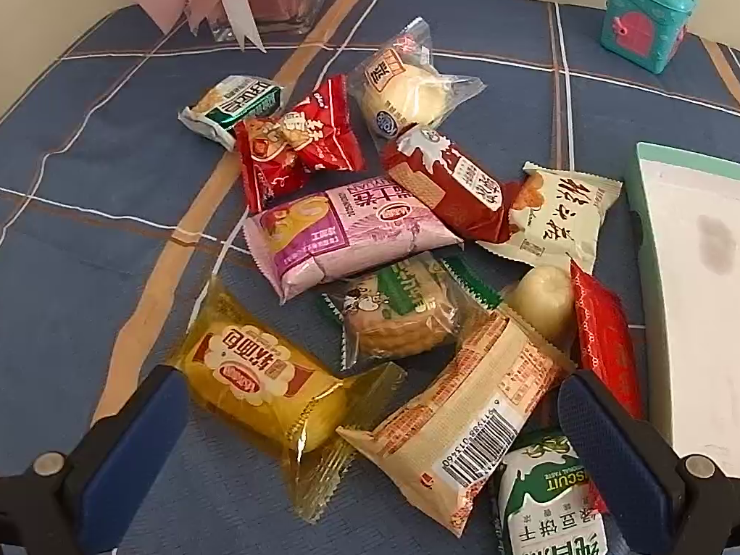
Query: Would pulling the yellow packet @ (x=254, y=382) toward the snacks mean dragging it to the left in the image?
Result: No
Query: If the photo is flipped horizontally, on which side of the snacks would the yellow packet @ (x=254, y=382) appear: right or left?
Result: Right
